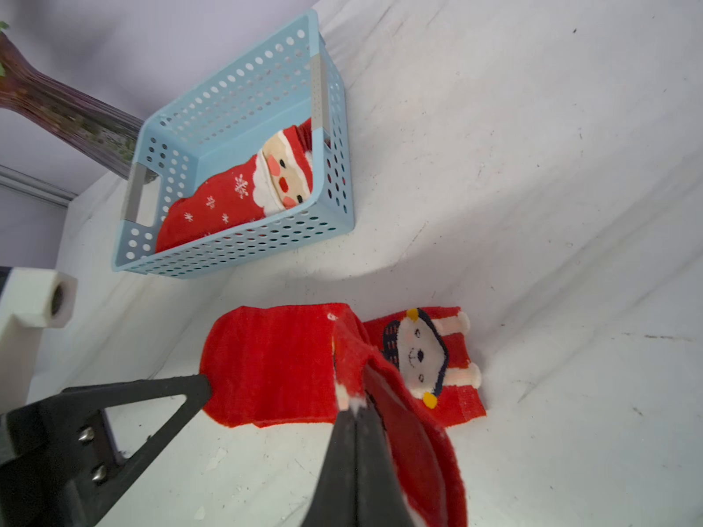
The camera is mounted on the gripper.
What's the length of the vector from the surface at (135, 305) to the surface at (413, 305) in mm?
446 mm.

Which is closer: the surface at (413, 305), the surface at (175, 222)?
The surface at (413, 305).

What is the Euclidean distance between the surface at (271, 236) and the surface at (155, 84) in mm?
452 mm.

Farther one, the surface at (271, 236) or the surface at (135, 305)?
The surface at (135, 305).

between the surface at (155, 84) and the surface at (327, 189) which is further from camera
The surface at (155, 84).

